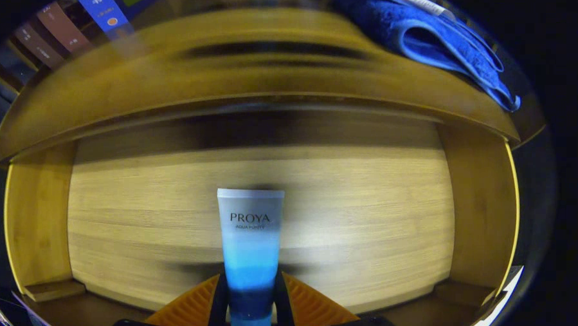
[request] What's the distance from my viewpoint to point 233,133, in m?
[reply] 0.202 m
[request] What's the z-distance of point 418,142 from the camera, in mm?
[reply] 222 mm
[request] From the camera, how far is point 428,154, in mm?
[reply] 219 mm
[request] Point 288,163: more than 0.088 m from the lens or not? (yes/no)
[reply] yes
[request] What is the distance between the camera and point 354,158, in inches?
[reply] 8.1 in
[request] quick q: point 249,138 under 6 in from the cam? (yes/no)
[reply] no
